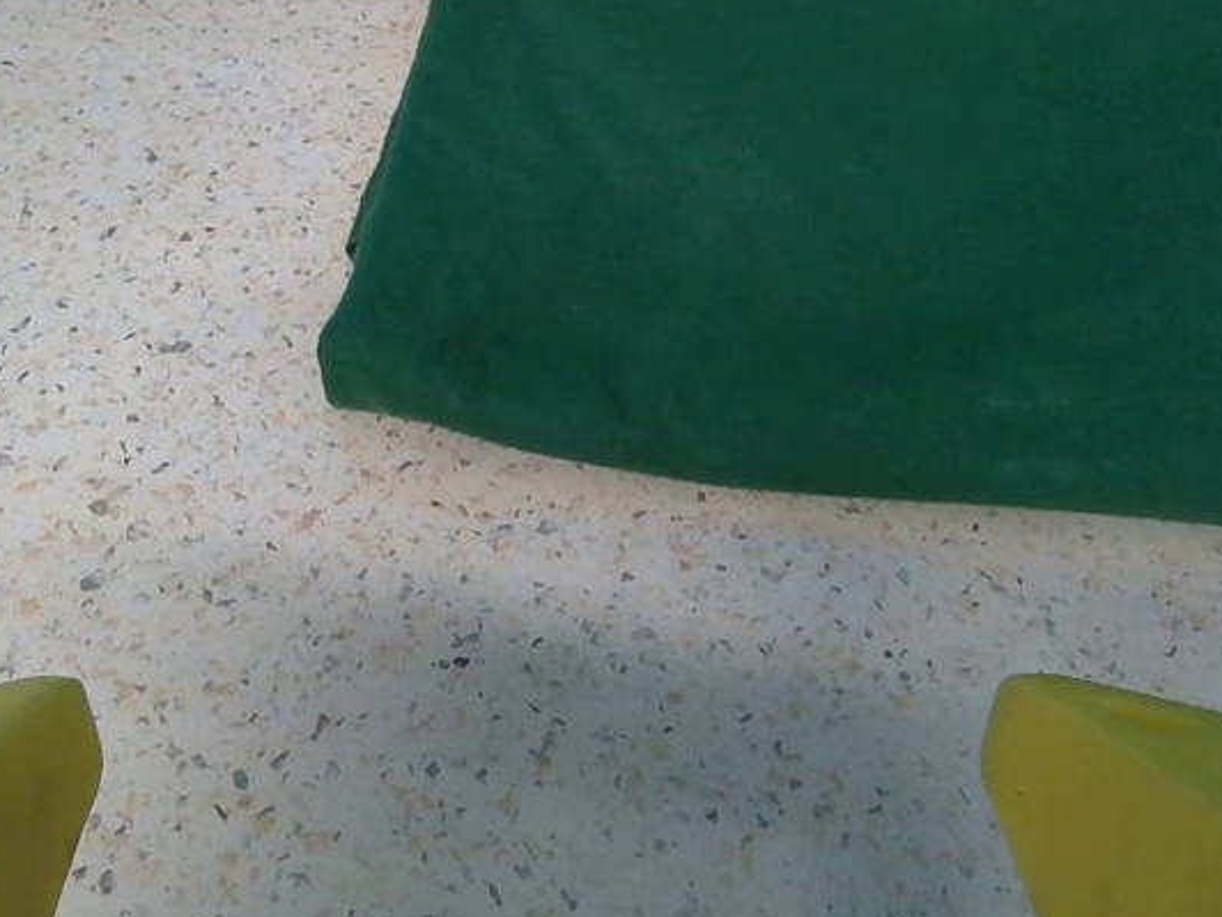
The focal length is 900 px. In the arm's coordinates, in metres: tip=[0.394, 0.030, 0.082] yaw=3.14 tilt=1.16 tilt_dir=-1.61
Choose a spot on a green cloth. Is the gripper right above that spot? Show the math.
Green cloth: at (729, 207)
Spot straight below the gripper: (505, 876)
Error right in the image ≈ 0.056 m
Error up in the image ≈ 0.154 m
Image right, in the arm's axes = (cos(yaw), sin(yaw)) = (cos(3.14), sin(3.14)) = (-1.000, 0.002)
Image up, in the arm's axes = (-sin(yaw), cos(yaw)) = (-0.002, -1.000)
Move = error right * image right + error up * image up = 0.056 * (-1.000, 0.002) + 0.154 * (-0.002, -1.000) = (-0.056, -0.154) m
Target = tip + move = (0.394, 0.030) + (-0.056, -0.154) = (0.338, -0.124) m
Distance to move = sqrt((-0.056)^2 + (-0.154)^2) = 0.164 m
Lined up (within 0.02 m)? 0.164 >= 0.02, so no
